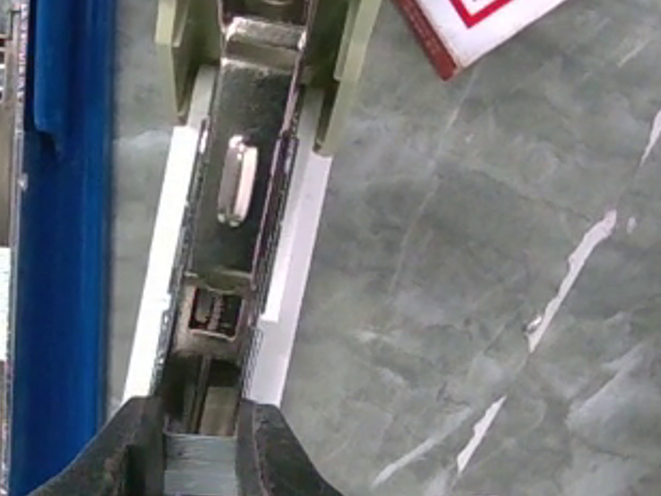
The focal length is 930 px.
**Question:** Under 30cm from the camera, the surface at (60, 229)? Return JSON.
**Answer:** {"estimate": true}

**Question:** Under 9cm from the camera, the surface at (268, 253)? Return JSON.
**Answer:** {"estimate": false}

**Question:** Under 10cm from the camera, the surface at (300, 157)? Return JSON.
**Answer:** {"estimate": false}

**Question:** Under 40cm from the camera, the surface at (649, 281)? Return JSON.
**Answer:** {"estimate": true}

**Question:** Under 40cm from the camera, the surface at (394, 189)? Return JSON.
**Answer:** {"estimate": true}

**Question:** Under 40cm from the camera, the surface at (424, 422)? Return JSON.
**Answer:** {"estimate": true}

